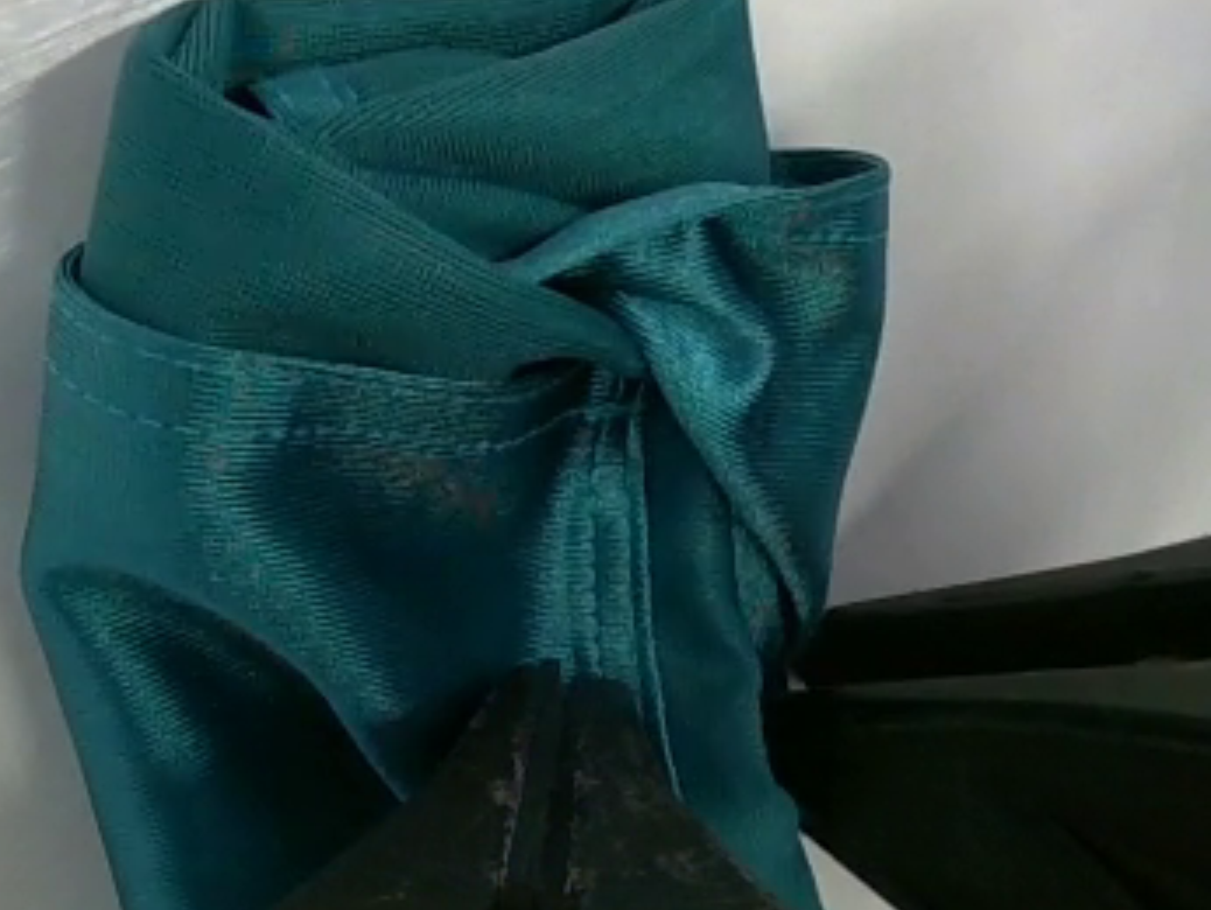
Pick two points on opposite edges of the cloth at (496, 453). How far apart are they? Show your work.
Physical span ≈ 8.5 cm
Edges: (40, 453), (848, 453)
Span in pixels = 848 - 40 = 808 px
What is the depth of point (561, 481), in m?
0.134
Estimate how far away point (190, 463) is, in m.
0.115
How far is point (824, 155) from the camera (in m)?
0.155
